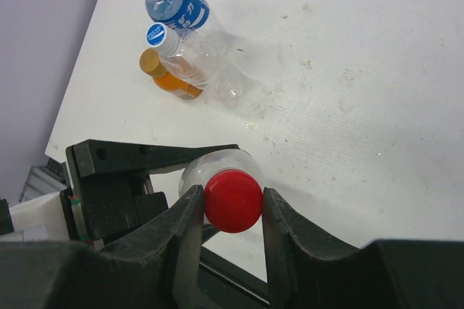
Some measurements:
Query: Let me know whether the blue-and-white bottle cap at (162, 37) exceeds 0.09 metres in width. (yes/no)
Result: No
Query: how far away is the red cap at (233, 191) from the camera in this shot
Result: Approximately 0.145 metres.
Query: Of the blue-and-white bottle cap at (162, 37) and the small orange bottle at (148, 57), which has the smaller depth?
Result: the blue-and-white bottle cap
